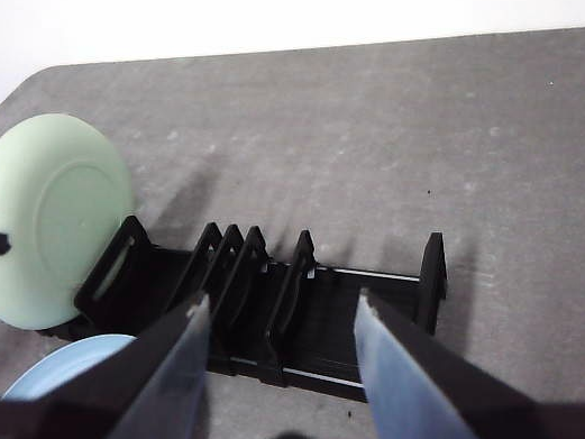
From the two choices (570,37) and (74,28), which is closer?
(570,37)

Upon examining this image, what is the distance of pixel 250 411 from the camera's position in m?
0.423

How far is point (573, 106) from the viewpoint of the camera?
1.811ft

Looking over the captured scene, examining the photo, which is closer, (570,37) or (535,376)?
(535,376)

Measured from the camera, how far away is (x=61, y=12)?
0.876m

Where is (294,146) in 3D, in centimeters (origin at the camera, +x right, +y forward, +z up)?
(0.3, 63.0, 9.2)

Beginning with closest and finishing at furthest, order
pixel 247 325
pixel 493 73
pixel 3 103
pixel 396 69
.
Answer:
1. pixel 247 325
2. pixel 493 73
3. pixel 396 69
4. pixel 3 103

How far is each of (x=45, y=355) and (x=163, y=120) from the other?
370mm

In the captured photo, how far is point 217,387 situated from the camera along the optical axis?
445 mm

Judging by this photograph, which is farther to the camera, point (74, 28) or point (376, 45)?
point (74, 28)

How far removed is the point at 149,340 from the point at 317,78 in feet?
2.165

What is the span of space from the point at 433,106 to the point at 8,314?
49.7 centimetres

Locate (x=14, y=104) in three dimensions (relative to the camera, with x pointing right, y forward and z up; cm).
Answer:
(-50.5, 90.9, 20.8)

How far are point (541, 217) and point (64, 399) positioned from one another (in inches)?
18.75

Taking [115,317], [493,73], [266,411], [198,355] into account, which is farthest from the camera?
[493,73]

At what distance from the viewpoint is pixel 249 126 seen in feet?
2.241

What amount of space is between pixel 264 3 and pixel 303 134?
9.65 inches

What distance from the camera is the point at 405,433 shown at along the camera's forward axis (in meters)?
0.098

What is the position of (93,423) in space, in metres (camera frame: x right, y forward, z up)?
(-0.026, 0.067, -0.027)

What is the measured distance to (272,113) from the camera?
0.687 meters

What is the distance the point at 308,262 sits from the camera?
1.495 feet

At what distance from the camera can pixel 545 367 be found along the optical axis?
388 millimetres

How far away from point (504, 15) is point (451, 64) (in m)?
0.095
